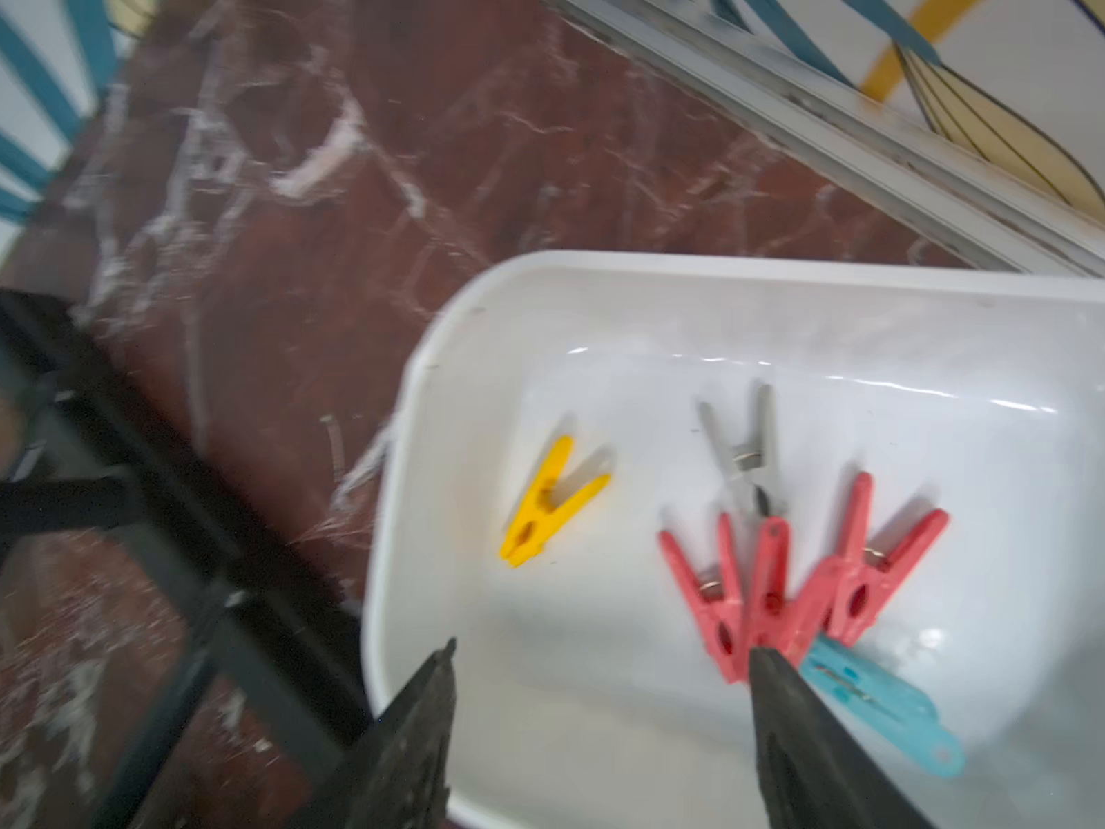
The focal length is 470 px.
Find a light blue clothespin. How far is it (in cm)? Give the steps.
Pixel: (880, 700)
Edges: (871, 729), (905, 681)
Apparent size = sqrt((905 - 871)**2 + (729 - 681)**2) = 59 px
Actual size ~ 1.9 cm
Distance = focal length * actual size / apparent size = 470 * 1.9 / 59 = 15.1 cm
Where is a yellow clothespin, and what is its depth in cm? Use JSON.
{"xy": [550, 513], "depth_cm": 19.5}
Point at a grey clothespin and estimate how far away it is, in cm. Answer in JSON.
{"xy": [744, 453], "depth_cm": 18.2}
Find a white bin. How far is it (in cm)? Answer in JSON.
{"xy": [594, 261], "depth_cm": 14.3}
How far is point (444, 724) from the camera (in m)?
0.089
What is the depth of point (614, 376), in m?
0.198
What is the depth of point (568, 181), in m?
0.223
